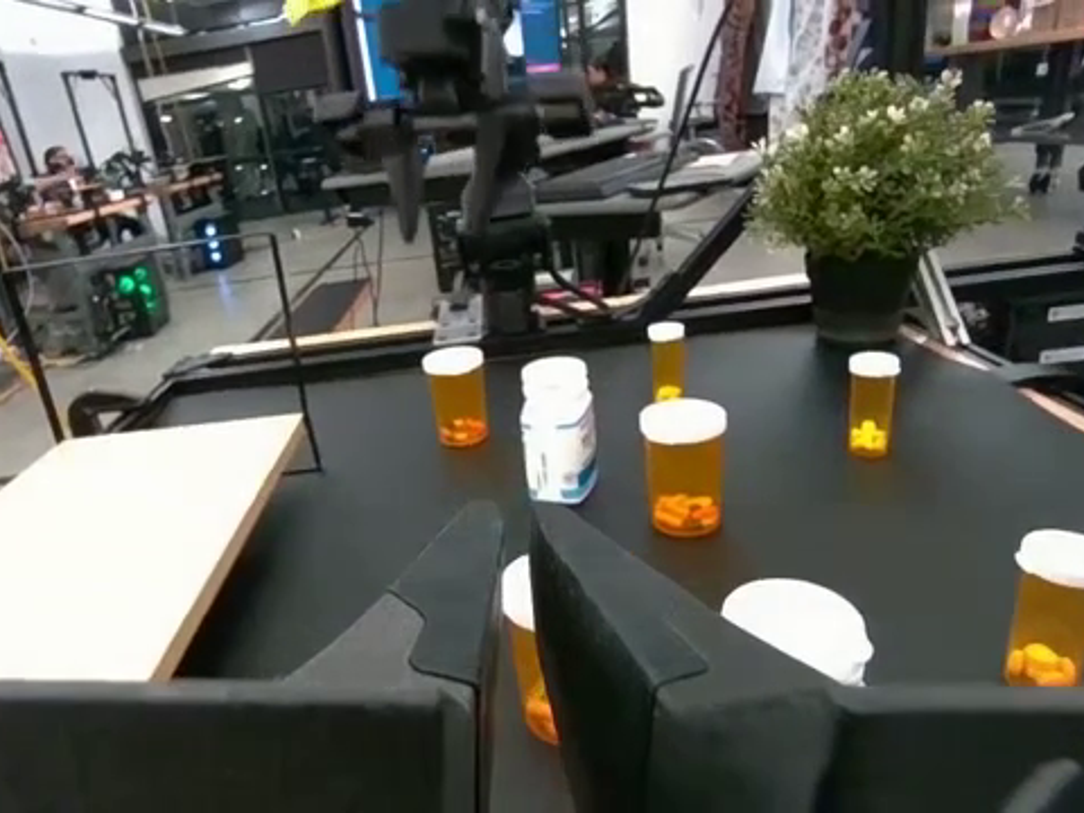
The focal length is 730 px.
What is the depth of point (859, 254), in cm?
57.8
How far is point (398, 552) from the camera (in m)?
0.440
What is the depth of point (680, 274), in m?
0.714
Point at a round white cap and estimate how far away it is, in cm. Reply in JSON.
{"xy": [1064, 556], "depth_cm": 25.7}
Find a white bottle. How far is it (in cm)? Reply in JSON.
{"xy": [558, 421], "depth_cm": 43.8}
